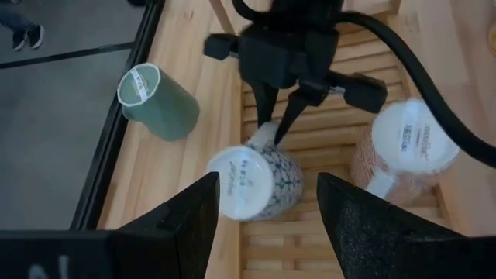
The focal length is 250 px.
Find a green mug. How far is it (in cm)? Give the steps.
Pixel: (160, 105)
Opposite edges: (123, 77), (190, 131)
Size in pixels = √((190 - 123)² + (131 - 77)²) = 86 px
True size ≈ 12.4 cm
Distance from the camera = focal length · true size / size in pixels = 250 · 12.4 / 86 = 36.0 cm
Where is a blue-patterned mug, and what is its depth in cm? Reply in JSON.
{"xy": [260, 175], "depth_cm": 23.5}
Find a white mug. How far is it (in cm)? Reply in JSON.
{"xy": [407, 150], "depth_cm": 21.0}
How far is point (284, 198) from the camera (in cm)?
25.1
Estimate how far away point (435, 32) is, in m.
0.361
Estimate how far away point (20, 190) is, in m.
1.706
